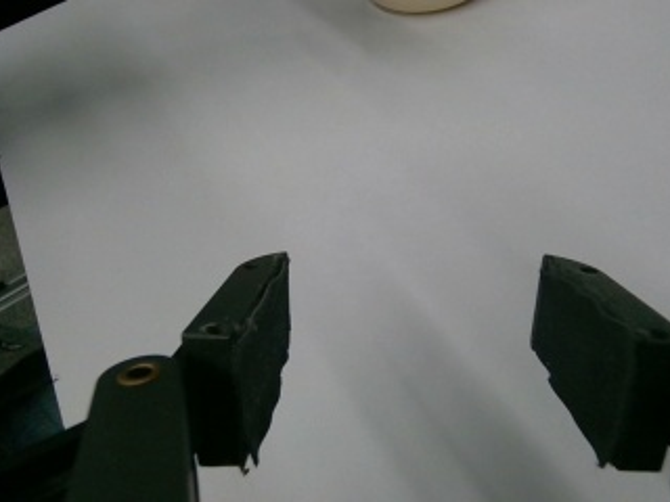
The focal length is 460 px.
The distance from the camera to pixel column 352, row 90 is 27.8 cm.
Looking through the camera, pixel column 543, row 350 is about 9.8 cm away.
The distance of pixel column 352, row 90 from pixel column 42, row 421 is about 31.3 cm.
Checking pixel column 42, row 421 against pixel column 103, row 40, the one with less depth is pixel column 42, row 421.
From the camera's viewpoint, the farther of pixel column 65, row 448 and pixel column 298, row 220 is pixel column 298, row 220.
